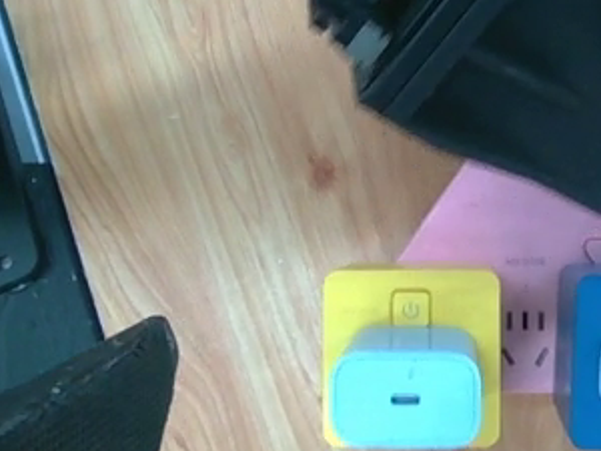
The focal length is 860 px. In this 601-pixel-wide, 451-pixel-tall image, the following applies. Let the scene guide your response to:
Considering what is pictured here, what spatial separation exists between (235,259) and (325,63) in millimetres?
101

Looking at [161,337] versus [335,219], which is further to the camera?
[335,219]

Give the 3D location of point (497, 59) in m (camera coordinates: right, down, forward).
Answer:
(0.044, -0.037, 0.188)

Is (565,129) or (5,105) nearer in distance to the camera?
(565,129)

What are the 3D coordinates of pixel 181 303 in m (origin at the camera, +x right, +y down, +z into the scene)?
(-0.051, 0.035, 0.400)

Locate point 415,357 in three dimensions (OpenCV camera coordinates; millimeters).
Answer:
(33, 37, 240)

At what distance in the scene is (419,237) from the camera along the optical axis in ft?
1.123

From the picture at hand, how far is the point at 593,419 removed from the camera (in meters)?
0.271

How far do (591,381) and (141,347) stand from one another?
180 millimetres

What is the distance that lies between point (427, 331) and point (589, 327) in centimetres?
5.4

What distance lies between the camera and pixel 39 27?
0.444 m

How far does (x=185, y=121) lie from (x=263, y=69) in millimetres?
44

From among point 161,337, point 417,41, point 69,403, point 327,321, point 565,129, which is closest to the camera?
point 69,403

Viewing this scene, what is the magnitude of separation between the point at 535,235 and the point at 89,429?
0.245 m

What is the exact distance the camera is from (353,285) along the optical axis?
0.938 ft

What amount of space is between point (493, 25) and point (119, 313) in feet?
0.863

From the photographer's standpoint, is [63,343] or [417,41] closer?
[417,41]

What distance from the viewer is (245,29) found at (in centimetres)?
42.3

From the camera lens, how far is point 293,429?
1.239 feet

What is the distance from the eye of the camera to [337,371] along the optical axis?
244 millimetres

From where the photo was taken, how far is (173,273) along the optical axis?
40.4 centimetres

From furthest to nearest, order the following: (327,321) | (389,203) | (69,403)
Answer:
(389,203)
(327,321)
(69,403)

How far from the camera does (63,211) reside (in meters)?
0.421
